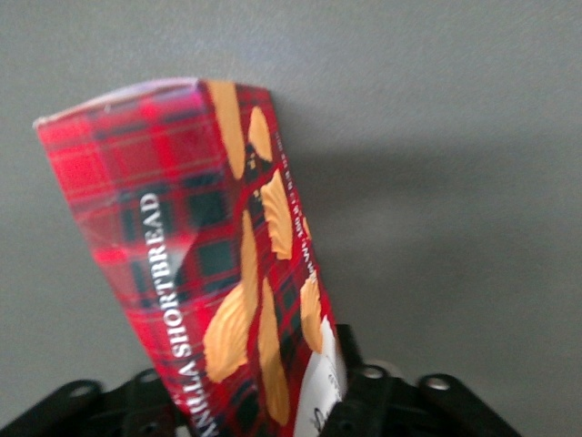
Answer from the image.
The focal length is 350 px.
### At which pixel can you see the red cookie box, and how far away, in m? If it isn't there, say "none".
(199,237), 0.082 m

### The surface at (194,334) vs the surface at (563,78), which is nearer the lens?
the surface at (194,334)

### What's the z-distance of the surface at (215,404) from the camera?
0.092 m

